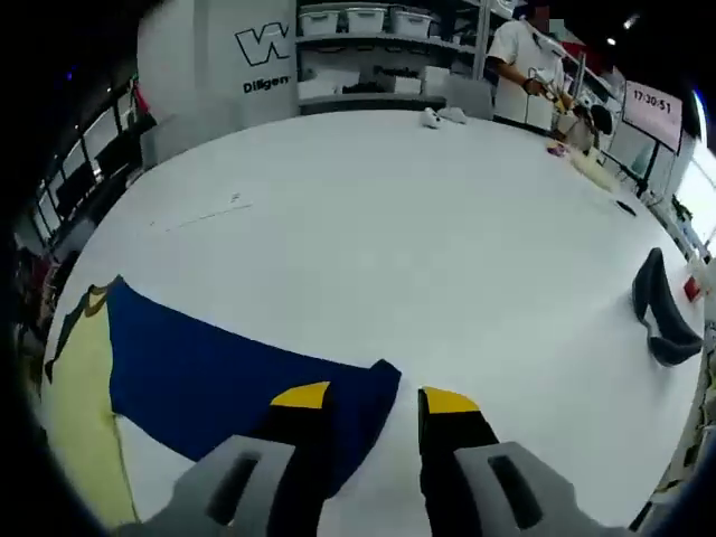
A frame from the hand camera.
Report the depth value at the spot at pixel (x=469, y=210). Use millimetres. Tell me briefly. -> It's 278 mm away.
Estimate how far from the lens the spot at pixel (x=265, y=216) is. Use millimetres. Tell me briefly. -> About 269 mm.
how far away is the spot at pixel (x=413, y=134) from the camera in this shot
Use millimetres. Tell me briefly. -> Close to 488 mm.
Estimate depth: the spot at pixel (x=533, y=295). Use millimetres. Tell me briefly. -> The camera is 194 mm from the spot at pixel (x=533, y=295).
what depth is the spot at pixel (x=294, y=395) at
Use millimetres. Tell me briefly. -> Roughly 90 mm.
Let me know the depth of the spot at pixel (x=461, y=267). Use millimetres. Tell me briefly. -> I'd say 215 mm.
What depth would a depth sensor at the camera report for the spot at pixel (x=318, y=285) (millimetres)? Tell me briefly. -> Around 202 mm.
